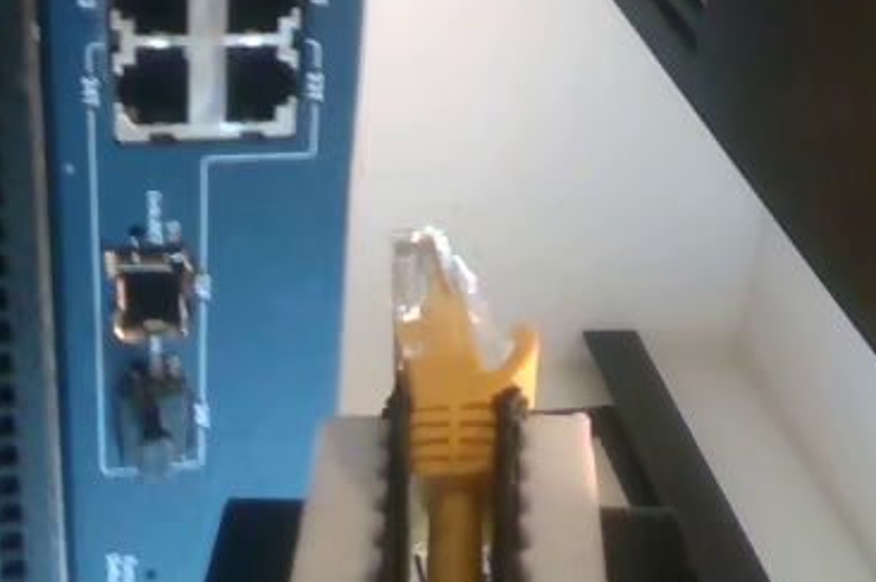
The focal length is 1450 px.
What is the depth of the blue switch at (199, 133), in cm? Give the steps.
Actual size ≈ 4.3 cm
Opposite edges: (53, 133), (352, 133)
Size in the image = 352 − 53 = 299 px
Distance = focal length × actual size / size in the image = 1450 × 4.3 / 299 = 20.9 cm
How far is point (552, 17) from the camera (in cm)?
287.0
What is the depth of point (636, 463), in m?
3.158
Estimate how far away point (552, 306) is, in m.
3.299
